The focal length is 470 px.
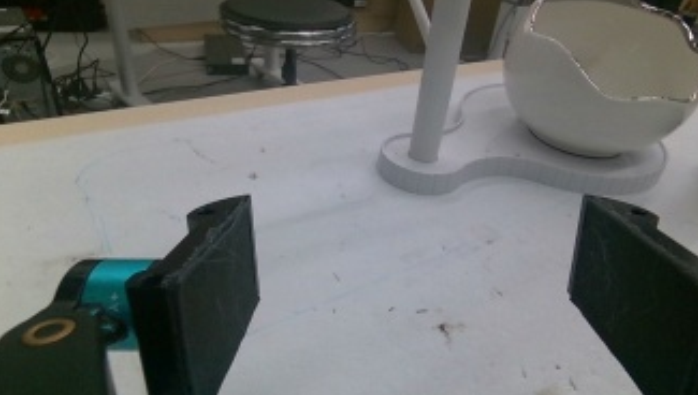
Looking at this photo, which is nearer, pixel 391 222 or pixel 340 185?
pixel 391 222

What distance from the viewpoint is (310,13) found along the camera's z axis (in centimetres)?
111.4

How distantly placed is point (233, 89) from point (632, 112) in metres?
1.916

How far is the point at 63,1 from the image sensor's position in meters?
2.248

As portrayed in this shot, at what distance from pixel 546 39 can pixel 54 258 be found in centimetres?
30.8

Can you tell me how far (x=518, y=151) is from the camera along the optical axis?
33.4 cm

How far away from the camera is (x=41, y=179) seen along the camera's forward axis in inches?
11.06

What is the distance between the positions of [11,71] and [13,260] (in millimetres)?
1439

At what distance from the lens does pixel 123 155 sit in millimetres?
309

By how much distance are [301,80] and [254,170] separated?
1.961m

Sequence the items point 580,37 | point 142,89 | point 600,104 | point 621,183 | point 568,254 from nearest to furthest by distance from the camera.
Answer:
point 568,254 → point 600,104 → point 621,183 → point 580,37 → point 142,89

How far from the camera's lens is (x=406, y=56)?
8.644 ft

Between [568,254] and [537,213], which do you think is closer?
[568,254]

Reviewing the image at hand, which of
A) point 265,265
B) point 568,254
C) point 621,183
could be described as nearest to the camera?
point 265,265

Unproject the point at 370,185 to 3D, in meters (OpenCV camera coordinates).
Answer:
(0.014, -0.007, 0.304)

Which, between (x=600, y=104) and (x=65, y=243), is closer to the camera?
(x=65, y=243)

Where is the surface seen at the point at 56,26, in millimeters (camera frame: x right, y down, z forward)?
(-1380, -806, 2317)

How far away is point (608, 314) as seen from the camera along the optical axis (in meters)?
0.090

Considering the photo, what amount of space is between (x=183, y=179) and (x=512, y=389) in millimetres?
219

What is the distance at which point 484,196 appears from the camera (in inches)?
12.06

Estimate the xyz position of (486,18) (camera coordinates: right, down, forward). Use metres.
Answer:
(0.739, -0.959, 2.505)

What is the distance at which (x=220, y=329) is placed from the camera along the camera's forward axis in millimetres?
83

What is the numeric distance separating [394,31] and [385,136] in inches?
110.33
